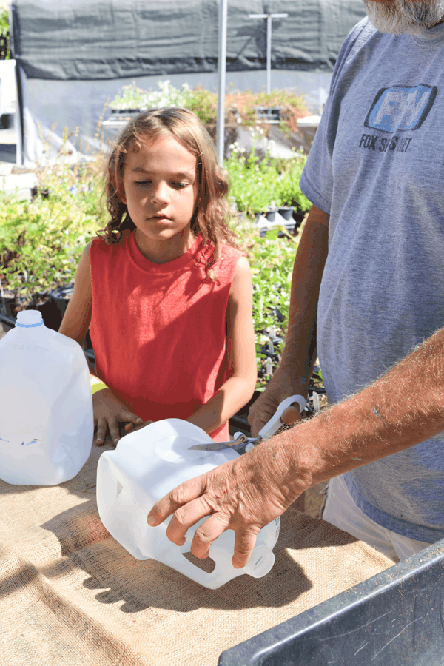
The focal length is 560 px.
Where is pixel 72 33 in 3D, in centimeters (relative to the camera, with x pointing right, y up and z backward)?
(-258, 518, -965)

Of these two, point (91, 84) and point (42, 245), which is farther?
point (91, 84)

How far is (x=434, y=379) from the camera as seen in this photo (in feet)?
2.56

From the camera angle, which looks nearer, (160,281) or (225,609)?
(225,609)

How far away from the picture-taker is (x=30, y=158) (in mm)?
9789

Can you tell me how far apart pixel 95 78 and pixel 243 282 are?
963 cm

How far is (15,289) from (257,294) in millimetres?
1702

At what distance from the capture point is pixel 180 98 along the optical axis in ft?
30.9

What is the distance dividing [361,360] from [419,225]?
0.32 meters

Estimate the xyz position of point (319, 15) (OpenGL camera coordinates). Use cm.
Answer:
(177, 579, -1016)

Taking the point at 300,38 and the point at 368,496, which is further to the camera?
the point at 300,38

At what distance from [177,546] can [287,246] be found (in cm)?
291

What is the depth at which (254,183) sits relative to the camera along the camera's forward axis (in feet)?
19.6

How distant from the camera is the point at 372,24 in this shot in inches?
48.4

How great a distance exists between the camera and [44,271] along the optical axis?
3.78 metres

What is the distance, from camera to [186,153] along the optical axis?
161 cm

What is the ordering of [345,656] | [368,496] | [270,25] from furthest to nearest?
[270,25], [368,496], [345,656]

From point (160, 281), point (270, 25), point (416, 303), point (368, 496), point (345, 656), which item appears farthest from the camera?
point (270, 25)

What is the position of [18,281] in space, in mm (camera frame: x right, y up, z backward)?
(-1337, 337, -3658)

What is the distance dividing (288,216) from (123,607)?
542 centimetres

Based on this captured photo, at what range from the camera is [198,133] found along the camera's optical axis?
1.66m

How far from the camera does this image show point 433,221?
1.08m

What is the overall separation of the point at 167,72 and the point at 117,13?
125cm
